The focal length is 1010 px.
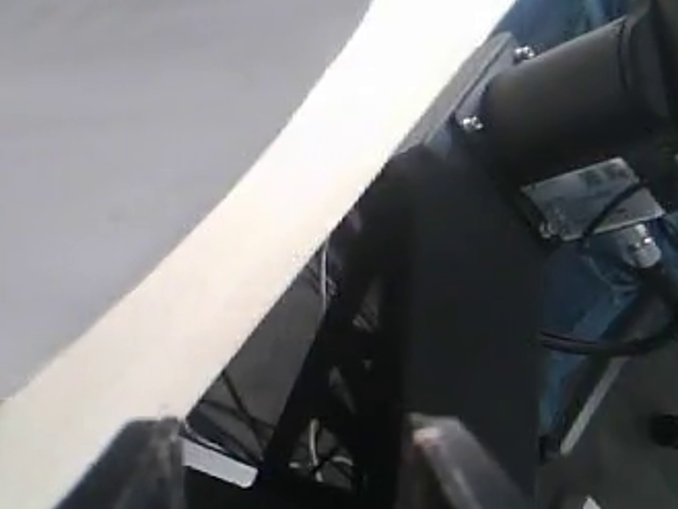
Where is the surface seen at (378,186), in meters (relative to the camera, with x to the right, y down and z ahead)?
(0.020, -0.035, 0.515)

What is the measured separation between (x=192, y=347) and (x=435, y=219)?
0.162m

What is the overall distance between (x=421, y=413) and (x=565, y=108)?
0.173 metres

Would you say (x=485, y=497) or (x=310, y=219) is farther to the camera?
(x=310, y=219)

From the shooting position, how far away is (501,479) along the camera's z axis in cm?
10.1

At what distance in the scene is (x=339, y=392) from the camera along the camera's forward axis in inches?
20.18

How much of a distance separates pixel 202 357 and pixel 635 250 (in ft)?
0.925

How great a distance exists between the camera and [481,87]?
22.12 inches

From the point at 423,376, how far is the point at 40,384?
19.4 cm

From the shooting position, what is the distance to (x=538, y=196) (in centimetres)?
55.7

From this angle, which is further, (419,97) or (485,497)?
(419,97)

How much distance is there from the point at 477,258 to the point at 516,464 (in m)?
0.105

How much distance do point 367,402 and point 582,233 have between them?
159 millimetres

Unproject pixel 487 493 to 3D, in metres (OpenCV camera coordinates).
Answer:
(0.014, 0.023, 0.098)

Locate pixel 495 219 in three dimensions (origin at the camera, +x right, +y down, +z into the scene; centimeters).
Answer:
(8.4, -1.9, 55.0)

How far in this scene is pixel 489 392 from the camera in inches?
20.33

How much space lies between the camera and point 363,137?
0.506 m

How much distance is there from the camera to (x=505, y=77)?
1.806 feet

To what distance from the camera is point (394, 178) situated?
51.3cm

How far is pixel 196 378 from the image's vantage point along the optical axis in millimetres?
413
